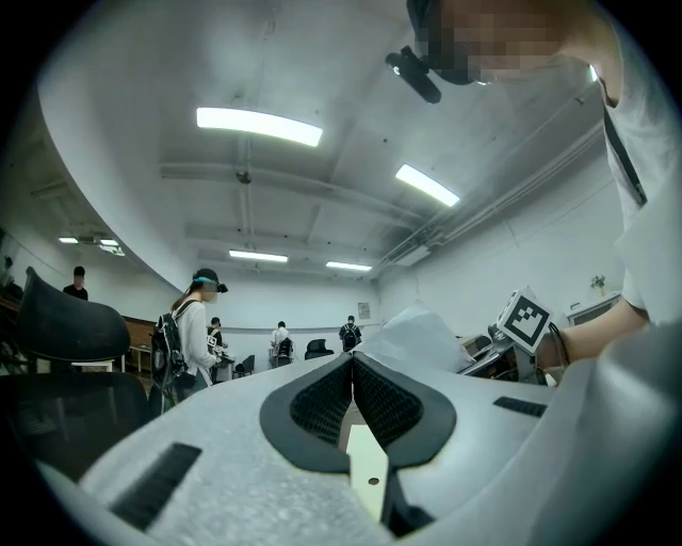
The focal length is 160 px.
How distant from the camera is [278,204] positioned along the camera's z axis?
277.8 centimetres

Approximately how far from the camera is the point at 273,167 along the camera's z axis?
7.147 feet

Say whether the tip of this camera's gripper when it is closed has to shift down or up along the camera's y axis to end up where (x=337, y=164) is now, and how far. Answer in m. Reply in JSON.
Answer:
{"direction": "up", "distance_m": 1.771}

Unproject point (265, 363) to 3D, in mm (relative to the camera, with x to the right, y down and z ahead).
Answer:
(-2098, 2319, 3574)

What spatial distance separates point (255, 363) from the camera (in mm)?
3466

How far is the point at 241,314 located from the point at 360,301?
3.629 m

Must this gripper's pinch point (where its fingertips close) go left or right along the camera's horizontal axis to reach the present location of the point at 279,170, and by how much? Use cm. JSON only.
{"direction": "left", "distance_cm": 110.2}

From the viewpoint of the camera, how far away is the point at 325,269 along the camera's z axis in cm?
486.2

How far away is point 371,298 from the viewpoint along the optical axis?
18.252 ft

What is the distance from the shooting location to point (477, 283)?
9.209 feet

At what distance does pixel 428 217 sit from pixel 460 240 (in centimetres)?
94.3

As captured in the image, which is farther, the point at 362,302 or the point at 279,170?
the point at 362,302

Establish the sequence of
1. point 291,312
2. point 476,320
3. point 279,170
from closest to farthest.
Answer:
point 279,170 → point 476,320 → point 291,312

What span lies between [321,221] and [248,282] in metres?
2.682

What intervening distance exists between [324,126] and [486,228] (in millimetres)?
3512

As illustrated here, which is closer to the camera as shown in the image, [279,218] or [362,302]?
[279,218]

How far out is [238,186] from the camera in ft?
6.911

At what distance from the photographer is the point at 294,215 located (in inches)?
122.52

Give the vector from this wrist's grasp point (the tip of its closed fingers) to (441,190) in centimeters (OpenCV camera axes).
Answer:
(132.6, -122.9, 182.7)

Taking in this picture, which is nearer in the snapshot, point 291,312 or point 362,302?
point 291,312

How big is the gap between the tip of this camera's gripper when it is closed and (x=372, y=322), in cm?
545.9

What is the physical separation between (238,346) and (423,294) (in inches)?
197.90

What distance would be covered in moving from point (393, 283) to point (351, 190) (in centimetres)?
336.4

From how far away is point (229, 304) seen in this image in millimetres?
3685

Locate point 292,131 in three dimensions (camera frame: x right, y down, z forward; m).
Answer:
(-0.505, -1.309, 1.157)

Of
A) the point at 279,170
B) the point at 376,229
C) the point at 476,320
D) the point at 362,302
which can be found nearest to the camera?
the point at 279,170

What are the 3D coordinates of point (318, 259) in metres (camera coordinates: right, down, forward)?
(-0.842, -0.395, 4.582)
